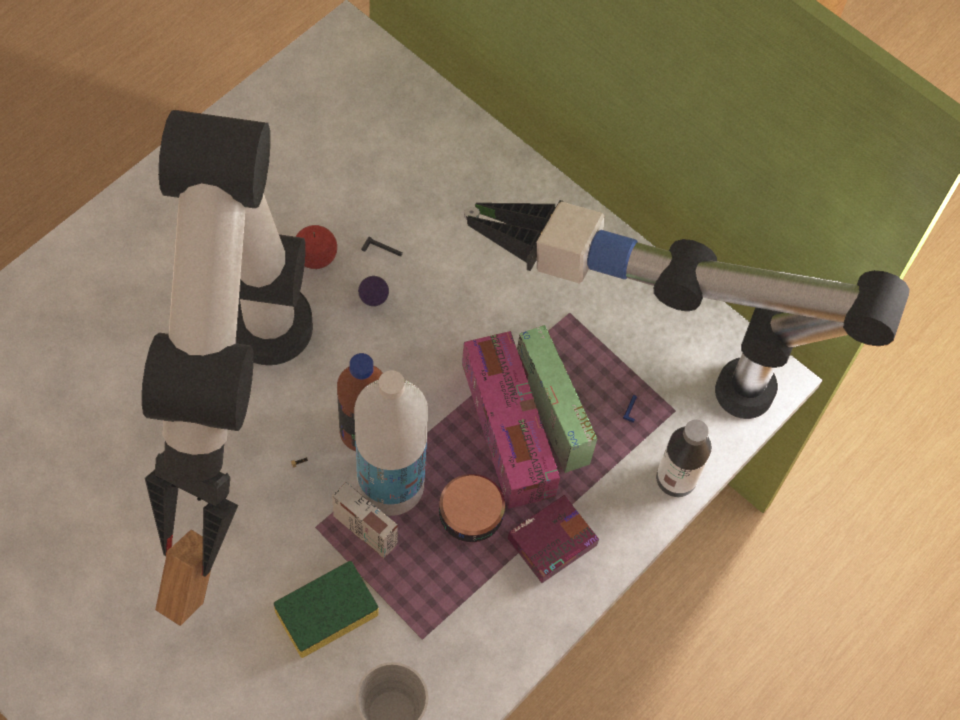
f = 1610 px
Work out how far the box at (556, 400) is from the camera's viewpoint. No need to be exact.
roughly 7ft
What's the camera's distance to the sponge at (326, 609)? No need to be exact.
roughly 7ft
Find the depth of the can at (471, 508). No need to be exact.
roughly 7ft
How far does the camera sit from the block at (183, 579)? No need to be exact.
roughly 6ft
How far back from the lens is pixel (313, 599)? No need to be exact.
roughly 7ft
